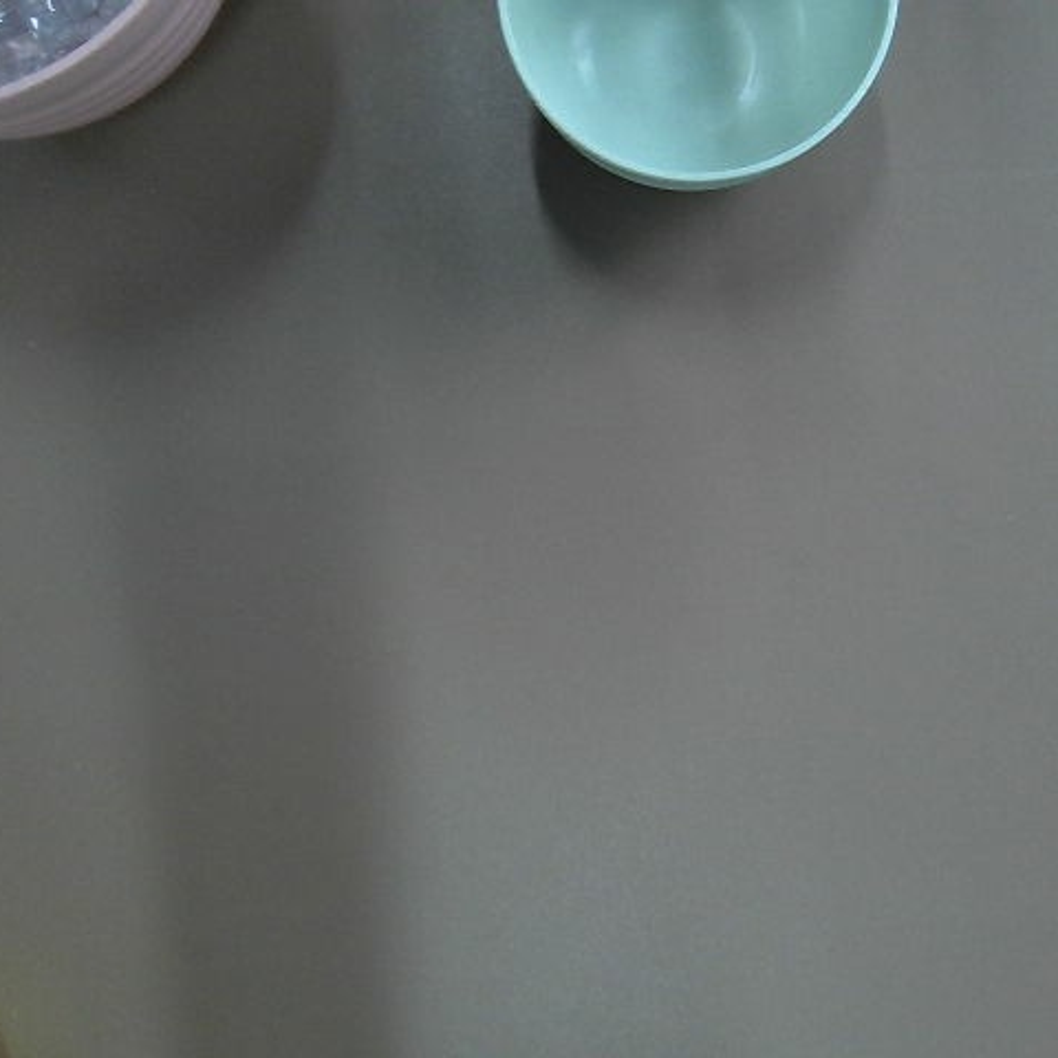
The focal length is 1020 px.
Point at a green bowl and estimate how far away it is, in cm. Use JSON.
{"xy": [684, 93], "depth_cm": 39.2}
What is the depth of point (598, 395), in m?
0.397
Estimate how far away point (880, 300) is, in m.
0.398
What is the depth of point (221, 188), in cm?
39.7
